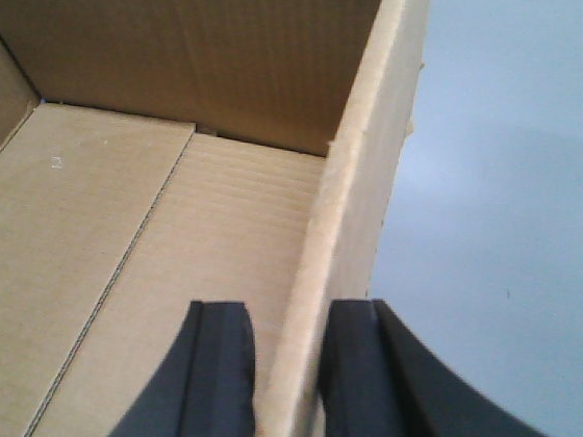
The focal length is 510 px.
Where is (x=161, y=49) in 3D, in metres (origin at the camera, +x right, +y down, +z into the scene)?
(-0.079, -0.103, 0.309)

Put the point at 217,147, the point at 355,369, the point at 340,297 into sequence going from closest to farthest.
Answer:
the point at 355,369
the point at 340,297
the point at 217,147

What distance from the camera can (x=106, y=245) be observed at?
0.327 meters

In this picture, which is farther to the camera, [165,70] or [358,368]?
[165,70]

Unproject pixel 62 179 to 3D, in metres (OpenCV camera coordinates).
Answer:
(-0.159, -0.027, 0.354)

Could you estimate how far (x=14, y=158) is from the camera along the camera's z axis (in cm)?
36.6

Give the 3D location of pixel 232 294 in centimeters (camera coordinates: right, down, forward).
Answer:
(-3.4, 4.5, 30.3)

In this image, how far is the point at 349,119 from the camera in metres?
0.120

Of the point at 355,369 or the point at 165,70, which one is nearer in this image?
the point at 355,369

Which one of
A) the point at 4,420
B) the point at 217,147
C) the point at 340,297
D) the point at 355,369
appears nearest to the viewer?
the point at 355,369

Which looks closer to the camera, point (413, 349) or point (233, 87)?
point (413, 349)

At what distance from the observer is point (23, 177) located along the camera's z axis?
1.174 feet

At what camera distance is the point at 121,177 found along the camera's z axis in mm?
351

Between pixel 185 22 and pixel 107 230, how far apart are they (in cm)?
14.0

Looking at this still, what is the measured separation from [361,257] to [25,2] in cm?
27.4

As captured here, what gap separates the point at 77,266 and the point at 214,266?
87 millimetres

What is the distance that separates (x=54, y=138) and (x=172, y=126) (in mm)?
87

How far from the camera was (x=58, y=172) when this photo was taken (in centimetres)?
35.8

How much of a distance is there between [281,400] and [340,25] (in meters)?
0.209

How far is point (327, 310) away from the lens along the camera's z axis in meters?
0.101

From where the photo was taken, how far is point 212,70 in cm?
31.1

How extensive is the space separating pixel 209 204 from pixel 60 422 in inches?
5.81

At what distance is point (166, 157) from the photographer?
1.173 feet
